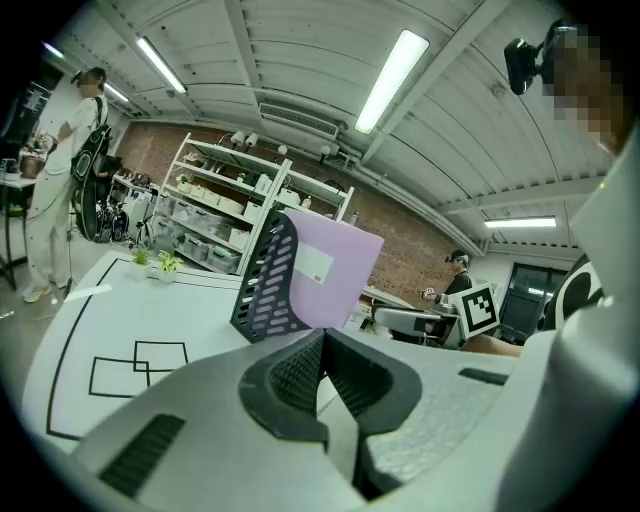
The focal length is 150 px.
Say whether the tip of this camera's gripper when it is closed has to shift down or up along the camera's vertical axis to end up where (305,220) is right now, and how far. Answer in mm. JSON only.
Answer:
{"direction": "up", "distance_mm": 123}

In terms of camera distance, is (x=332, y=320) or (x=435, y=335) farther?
(x=332, y=320)

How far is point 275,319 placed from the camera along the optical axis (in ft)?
1.000

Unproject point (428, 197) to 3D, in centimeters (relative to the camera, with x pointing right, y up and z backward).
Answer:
(229.7, 120.9, -273.8)

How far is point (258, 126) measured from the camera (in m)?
2.396

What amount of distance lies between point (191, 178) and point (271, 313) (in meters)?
3.700

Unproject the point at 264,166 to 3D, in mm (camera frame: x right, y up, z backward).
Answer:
(-871, 1338, -2046)

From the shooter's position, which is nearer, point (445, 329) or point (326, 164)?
point (445, 329)

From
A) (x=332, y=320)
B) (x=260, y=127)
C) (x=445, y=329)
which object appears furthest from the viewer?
(x=260, y=127)

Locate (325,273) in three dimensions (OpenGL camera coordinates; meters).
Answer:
(0.008, -0.039, -0.292)

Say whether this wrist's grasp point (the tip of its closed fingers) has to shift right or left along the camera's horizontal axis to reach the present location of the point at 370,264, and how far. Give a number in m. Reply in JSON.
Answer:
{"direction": "right", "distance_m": 0.080}

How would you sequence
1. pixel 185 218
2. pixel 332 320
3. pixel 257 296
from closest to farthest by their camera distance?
pixel 332 320 < pixel 257 296 < pixel 185 218

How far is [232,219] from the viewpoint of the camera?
7.353 feet

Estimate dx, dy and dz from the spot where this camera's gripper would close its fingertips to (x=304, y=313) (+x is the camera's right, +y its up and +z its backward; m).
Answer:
(-0.042, -0.068, -0.183)

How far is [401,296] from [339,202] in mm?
2364

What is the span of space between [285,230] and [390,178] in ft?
10.852

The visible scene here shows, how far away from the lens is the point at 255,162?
78.60 inches

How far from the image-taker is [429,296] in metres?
1.918

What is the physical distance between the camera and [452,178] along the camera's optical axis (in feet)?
6.104

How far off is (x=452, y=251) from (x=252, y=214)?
14.374ft

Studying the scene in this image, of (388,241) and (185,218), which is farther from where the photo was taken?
(388,241)

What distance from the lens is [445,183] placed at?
6.758 feet

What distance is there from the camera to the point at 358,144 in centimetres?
225.0

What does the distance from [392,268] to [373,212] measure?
120.0 cm

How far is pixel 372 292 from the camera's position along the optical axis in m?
2.216

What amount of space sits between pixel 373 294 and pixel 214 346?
86.41 inches

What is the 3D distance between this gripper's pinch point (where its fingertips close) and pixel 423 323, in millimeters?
179
